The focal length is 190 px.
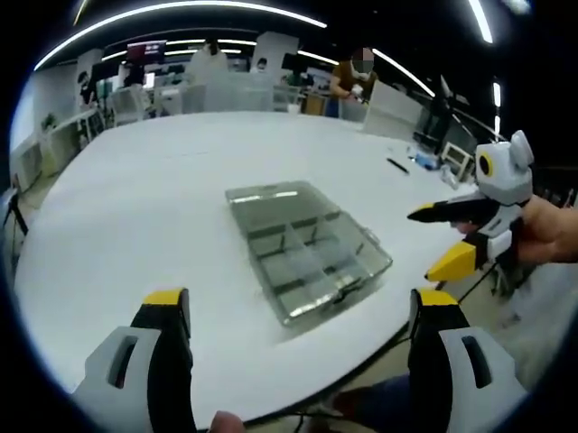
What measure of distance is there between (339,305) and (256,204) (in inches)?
8.38

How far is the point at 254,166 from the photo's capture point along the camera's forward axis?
46.5 cm

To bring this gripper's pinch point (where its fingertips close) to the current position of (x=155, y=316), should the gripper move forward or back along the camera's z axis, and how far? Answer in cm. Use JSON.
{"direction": "back", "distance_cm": 6.2}

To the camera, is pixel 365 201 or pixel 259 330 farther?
pixel 365 201

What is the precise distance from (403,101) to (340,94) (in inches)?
20.74

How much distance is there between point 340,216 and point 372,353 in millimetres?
211

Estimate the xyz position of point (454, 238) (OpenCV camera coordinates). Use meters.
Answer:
(0.433, 0.079, 0.391)

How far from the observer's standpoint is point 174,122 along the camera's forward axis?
71.8 centimetres

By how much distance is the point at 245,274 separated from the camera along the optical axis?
0.233 meters

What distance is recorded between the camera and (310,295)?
0.744 feet

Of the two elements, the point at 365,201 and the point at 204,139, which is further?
the point at 204,139

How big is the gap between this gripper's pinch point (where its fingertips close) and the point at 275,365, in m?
0.116

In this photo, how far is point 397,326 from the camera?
201 mm

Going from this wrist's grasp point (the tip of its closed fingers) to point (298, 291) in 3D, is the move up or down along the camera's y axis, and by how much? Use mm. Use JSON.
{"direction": "down", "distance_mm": 54}

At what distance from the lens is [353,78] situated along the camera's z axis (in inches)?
50.79

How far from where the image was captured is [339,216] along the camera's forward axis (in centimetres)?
30.2

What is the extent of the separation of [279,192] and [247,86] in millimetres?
1073

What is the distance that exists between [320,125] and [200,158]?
750 mm

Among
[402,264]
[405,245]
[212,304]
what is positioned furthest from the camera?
[405,245]

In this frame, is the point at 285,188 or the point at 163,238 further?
the point at 285,188

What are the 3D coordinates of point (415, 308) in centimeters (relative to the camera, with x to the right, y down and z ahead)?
(6.3, 5.2, 7.7)

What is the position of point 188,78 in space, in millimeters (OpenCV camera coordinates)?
(-1439, -1732, 1777)

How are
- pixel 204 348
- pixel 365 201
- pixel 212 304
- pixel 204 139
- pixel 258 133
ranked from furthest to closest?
pixel 258 133 → pixel 204 139 → pixel 365 201 → pixel 212 304 → pixel 204 348

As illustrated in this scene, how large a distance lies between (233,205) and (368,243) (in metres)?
0.216

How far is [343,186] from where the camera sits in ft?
1.537

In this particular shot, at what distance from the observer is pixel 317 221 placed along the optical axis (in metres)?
0.280

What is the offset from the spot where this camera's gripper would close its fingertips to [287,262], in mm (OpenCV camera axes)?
(-11, 23, 136)
